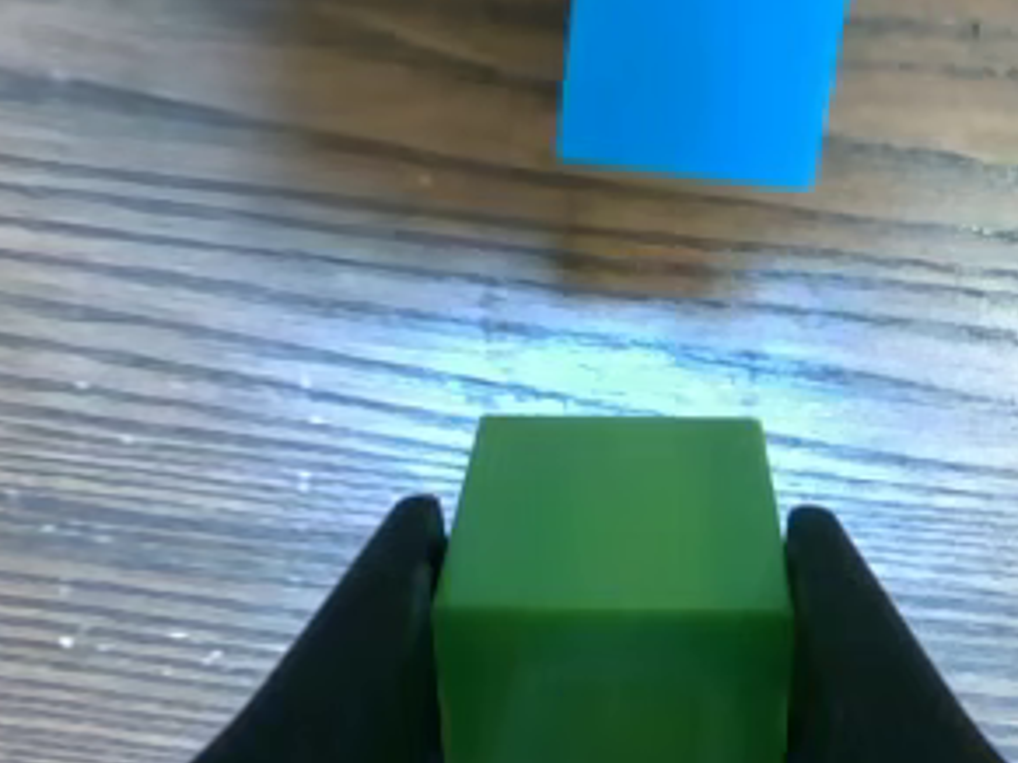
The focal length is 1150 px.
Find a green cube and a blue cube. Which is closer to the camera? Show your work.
Green cube: at (610, 624), depth ≈ 7.8 cm
Blue cube: at (704, 33), depth ≈ 10.9 cm
Comparison: 7.8 < 10.9
Closer to the camera: green cube
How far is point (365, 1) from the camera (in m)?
0.136
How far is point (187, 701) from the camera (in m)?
0.171
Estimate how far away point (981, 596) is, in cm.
16.1
